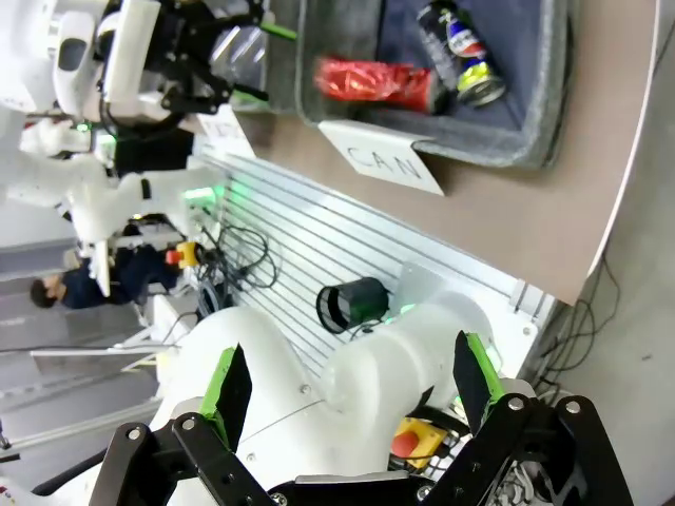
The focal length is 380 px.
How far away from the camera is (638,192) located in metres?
0.98

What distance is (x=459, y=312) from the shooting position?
52.0 centimetres

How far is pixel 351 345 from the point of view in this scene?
41.6 cm

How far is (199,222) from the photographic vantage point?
100.9 cm

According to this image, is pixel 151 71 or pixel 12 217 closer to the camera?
pixel 151 71

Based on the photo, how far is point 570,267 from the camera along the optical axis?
32.7 cm

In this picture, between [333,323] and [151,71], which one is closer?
[151,71]

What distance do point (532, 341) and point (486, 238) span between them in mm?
203

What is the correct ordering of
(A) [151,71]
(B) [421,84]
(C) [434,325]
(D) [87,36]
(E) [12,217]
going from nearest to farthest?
1. (D) [87,36]
2. (A) [151,71]
3. (B) [421,84]
4. (C) [434,325]
5. (E) [12,217]

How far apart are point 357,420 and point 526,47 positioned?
0.40 m

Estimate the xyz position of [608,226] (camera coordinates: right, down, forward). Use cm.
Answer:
(24.9, -3.2, 29.3)

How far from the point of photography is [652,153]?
3.006 feet

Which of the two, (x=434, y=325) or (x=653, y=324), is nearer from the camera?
(x=434, y=325)

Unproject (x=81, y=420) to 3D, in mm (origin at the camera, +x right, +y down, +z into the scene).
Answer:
(-2368, 1471, 2798)

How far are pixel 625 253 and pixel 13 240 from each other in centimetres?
623.9

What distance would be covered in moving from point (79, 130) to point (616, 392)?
2.62m

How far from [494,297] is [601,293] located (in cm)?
90.7

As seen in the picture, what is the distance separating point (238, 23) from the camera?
0.974ft

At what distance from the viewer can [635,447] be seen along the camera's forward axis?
101.0 cm

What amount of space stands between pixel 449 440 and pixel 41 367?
4.12 meters

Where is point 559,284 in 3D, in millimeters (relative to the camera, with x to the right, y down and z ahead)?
(218, 22, 336)

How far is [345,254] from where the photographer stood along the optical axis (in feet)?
2.39

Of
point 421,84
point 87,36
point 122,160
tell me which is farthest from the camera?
point 122,160
